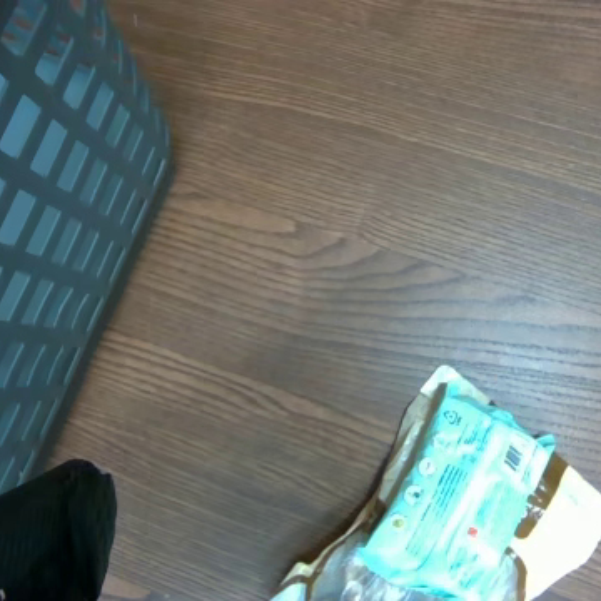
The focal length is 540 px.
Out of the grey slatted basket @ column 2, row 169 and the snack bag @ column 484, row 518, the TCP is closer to the grey slatted basket.
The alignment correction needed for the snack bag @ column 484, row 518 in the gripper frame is 7.3 cm to the right and 19.5 cm down.
